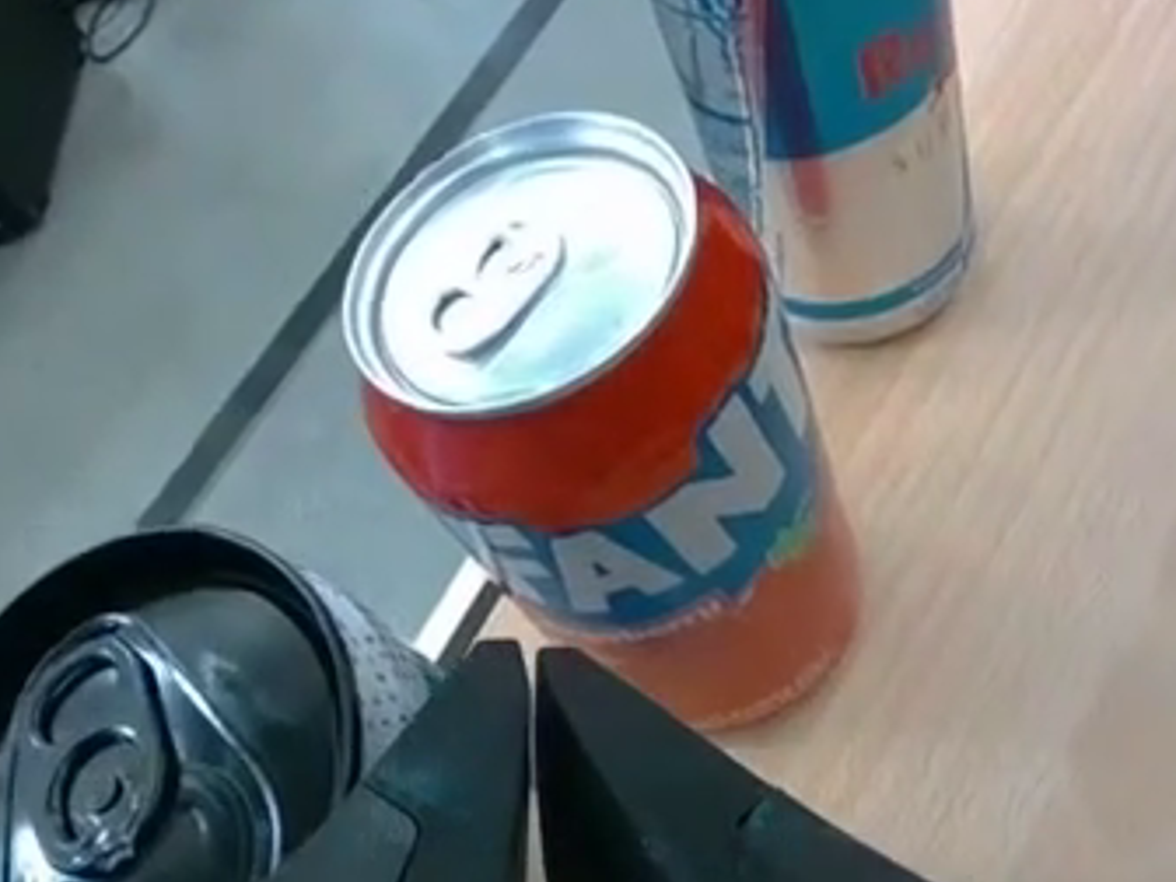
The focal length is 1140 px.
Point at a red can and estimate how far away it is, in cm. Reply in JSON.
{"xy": [568, 330], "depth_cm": 15.3}
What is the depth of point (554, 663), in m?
0.10
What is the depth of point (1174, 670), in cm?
20.9
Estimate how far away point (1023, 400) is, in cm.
24.7
